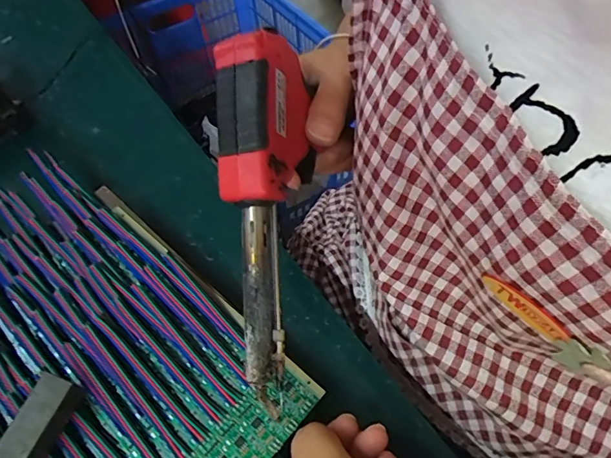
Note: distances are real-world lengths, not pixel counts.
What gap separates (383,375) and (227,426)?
3.81 inches

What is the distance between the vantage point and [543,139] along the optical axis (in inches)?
6.47

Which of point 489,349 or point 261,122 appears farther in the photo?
point 489,349

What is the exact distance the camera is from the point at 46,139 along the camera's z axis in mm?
406

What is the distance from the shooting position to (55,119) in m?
0.425

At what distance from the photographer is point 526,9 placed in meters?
0.170

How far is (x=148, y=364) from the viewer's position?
0.256 m

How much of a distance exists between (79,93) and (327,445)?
0.417 meters

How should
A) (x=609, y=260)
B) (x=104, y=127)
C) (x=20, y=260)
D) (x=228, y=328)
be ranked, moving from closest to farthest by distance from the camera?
(x=609, y=260)
(x=228, y=328)
(x=20, y=260)
(x=104, y=127)

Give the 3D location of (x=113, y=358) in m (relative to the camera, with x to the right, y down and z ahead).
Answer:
(-0.110, 0.074, 0.257)

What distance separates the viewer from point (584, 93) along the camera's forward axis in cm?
15.6

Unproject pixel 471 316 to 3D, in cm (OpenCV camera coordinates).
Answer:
(9.2, 4.9, 24.9)

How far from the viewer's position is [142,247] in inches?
11.56

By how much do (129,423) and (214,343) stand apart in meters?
0.059

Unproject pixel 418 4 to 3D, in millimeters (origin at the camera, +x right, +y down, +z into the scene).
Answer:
(48, -95, 190)

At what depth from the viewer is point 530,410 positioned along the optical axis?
0.784ft

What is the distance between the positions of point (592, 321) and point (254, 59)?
178 millimetres

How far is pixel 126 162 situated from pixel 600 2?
35.0 cm

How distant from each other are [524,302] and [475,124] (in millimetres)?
79

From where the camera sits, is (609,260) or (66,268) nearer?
(609,260)

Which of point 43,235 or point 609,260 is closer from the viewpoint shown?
point 609,260

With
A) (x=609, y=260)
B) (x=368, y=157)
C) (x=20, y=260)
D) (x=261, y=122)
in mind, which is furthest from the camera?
(x=20, y=260)

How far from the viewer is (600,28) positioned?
0.475 feet
